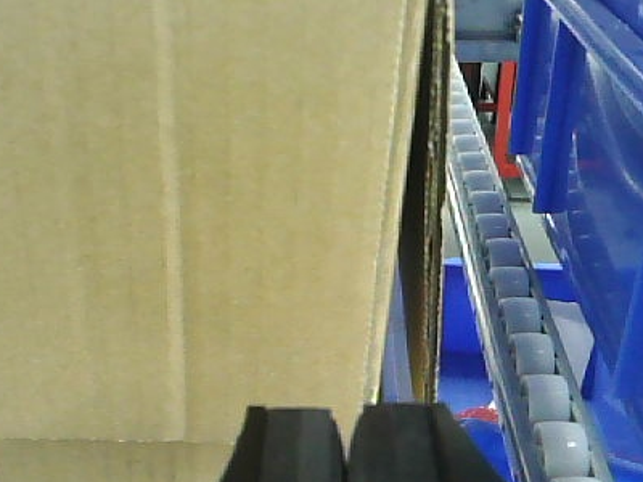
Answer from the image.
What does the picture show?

A large piece of brown cardboard fills the left side, with a track of grey rollers and blue plastic containers to the right and dark gripper fingers at the bottom.

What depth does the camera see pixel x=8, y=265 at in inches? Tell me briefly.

Maybe 7.2 in.

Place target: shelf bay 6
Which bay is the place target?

Bay 6

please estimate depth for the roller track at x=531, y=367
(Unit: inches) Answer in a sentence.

Its depth is about 18.2 in.

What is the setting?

A storage rack with a roller track

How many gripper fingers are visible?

Two dark gripper fingers are visible.

